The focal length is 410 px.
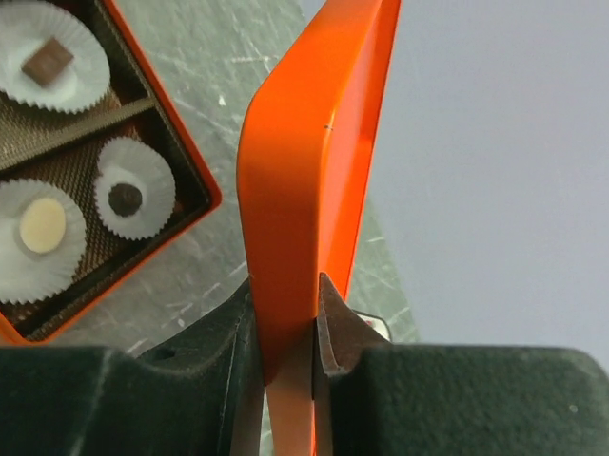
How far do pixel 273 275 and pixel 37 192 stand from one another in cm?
26.4

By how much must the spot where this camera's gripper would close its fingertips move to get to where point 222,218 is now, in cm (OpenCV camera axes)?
(-8.6, -2.9, 30.8)

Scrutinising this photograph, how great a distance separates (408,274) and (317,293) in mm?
706

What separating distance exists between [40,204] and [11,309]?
0.239ft

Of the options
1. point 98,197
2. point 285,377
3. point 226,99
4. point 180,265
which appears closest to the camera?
point 285,377

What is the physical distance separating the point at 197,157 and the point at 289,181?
310mm

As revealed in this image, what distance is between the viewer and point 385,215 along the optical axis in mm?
747

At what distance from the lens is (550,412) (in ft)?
0.098

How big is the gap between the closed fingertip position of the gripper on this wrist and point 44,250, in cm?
23.1

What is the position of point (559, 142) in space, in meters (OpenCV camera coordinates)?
(0.355, -0.118, 0.565)

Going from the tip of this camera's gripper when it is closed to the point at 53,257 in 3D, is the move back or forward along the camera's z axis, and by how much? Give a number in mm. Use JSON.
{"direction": "forward", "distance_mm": 149}

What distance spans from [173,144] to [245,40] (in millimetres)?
247

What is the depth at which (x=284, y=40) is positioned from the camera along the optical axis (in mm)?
617

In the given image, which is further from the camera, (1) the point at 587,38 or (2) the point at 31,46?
(1) the point at 587,38

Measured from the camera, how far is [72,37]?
332 millimetres

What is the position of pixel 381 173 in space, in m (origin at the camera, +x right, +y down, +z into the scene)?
(0.134, -0.096, 0.721)

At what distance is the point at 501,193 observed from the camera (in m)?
0.630

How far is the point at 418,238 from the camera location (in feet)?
2.409

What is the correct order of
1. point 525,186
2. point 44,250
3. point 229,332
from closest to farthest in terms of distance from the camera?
point 229,332
point 44,250
point 525,186

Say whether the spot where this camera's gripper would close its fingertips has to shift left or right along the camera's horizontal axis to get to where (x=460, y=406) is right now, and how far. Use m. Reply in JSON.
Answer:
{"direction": "right", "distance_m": 0.016}

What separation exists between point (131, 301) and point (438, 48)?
0.533 m

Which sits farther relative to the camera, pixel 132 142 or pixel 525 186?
pixel 525 186

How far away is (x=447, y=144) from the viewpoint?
643 millimetres

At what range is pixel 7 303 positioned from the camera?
278mm

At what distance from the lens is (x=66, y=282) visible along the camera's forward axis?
0.958 feet

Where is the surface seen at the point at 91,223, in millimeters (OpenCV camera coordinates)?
(-169, -3, 328)
